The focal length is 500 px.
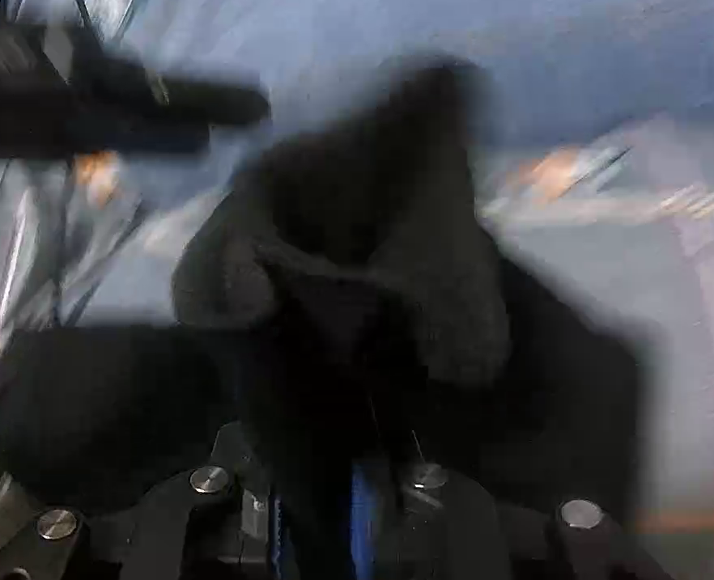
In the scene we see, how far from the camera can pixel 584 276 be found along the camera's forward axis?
0.773 feet

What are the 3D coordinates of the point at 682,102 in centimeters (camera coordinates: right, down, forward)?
(31.3, -16.4, 37.1)

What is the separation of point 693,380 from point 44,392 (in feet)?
1.233

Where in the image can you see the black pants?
[364, 263]

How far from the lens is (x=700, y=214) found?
0.227 m

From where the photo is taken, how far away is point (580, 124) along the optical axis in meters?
0.410

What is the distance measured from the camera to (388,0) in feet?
1.235

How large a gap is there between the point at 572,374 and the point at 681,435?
0.190 feet

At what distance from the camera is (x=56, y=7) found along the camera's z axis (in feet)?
1.361

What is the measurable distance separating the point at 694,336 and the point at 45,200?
59.0 centimetres

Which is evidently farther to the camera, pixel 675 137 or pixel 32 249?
pixel 32 249

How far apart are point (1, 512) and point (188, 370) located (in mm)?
166

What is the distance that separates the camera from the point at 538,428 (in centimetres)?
19.0

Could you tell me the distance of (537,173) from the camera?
12.13 inches

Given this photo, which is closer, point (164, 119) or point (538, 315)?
point (164, 119)

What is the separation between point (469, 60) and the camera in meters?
0.401

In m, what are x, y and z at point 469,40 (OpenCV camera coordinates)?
(0.104, -0.214, 0.389)

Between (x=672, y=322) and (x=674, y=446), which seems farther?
(x=672, y=322)
